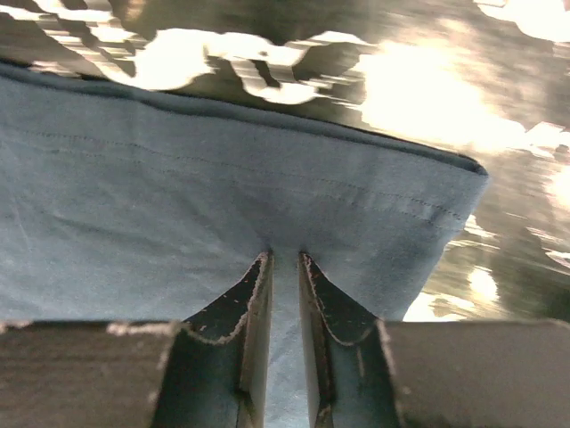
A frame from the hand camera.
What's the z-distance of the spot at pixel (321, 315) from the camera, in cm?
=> 8 cm
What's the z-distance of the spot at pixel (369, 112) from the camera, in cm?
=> 12 cm
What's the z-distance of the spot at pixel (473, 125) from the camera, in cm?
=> 12 cm
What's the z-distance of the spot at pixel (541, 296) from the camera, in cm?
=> 15 cm
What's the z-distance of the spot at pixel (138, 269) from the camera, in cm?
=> 16 cm
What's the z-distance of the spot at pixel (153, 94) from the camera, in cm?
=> 12 cm
